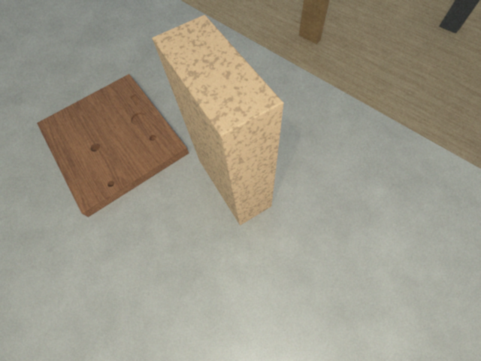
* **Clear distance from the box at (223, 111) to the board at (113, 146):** 21mm
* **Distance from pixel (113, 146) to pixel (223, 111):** 279mm
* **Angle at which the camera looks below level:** 64 degrees
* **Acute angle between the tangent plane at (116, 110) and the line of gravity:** 90 degrees
